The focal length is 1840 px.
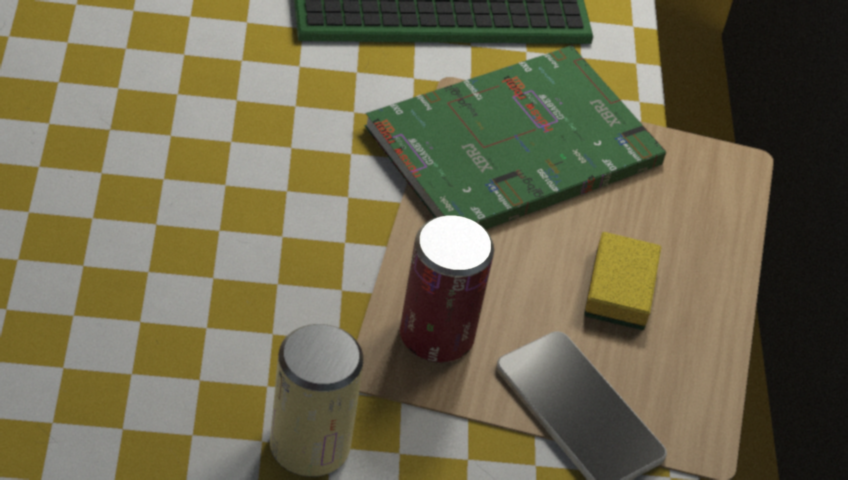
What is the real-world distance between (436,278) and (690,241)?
1.054 ft

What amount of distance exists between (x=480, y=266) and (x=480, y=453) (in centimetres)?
15.7

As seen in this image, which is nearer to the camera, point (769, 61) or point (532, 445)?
point (532, 445)

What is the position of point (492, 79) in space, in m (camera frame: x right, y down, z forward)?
(0.067, -0.157, 1.796)

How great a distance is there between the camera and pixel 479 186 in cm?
169.6

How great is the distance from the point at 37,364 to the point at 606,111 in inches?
23.89

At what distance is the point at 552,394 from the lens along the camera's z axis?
5.102ft

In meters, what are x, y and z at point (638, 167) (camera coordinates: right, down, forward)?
(0.205, -0.069, 1.750)

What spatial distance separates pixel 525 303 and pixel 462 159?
0.547ft

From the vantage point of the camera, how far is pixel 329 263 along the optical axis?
163.8 centimetres

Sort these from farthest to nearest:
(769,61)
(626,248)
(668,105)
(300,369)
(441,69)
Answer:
(668,105) > (769,61) > (441,69) > (626,248) > (300,369)

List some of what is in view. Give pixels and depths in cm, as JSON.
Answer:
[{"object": "book", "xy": [514, 139], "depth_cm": 174.3}, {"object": "can", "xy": [446, 288], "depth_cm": 149.6}]

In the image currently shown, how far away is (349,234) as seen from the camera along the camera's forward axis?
1.66 m

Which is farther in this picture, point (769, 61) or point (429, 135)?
point (769, 61)

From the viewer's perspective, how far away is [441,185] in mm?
1691

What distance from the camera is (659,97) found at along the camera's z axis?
183.8 centimetres

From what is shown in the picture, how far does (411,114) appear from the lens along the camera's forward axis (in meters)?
1.75

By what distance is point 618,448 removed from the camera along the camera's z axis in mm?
1525
